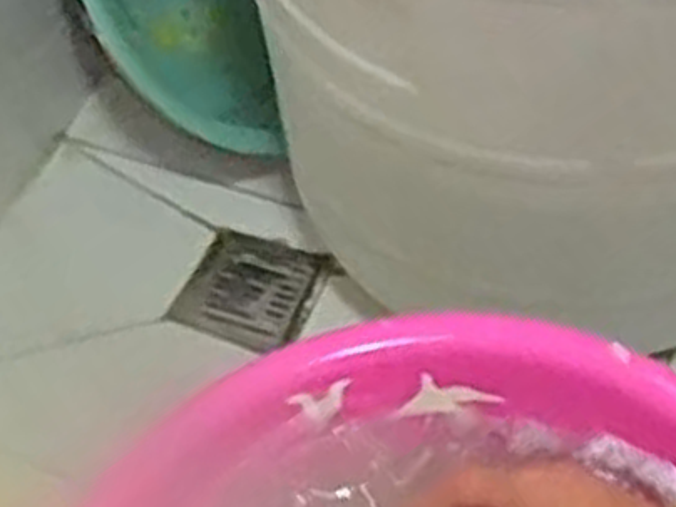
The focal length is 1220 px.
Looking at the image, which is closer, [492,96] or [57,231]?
[492,96]

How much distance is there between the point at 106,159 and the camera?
1.153 metres

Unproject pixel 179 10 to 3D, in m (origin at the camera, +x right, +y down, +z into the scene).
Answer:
(-0.145, -0.224, 1.137)

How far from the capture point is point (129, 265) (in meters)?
1.094

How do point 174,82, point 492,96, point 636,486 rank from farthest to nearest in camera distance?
point 174,82 → point 492,96 → point 636,486

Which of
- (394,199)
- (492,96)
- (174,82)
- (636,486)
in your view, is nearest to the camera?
(636,486)

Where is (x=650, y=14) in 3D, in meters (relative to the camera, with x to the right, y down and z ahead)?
(0.162, -0.124, 0.619)

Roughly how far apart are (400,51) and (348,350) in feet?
0.581

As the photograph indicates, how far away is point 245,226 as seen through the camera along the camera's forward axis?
3.637 feet

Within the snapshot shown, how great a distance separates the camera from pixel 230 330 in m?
1.053

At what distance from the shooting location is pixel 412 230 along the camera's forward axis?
2.669 feet

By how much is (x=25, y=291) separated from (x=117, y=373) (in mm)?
122

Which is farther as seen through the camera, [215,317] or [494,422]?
[215,317]

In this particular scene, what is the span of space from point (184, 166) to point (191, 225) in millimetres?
59

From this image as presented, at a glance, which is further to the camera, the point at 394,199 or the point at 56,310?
the point at 56,310

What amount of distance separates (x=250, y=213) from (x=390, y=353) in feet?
1.734

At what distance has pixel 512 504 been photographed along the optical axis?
54.2 cm

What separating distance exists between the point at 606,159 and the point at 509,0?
130mm

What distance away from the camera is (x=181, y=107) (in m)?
1.020

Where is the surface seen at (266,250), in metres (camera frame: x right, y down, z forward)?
(-0.062, -0.003, 1.094)

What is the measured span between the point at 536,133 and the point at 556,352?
0.551 feet

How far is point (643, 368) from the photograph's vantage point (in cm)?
56.0

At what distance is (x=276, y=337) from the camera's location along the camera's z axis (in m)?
1.044
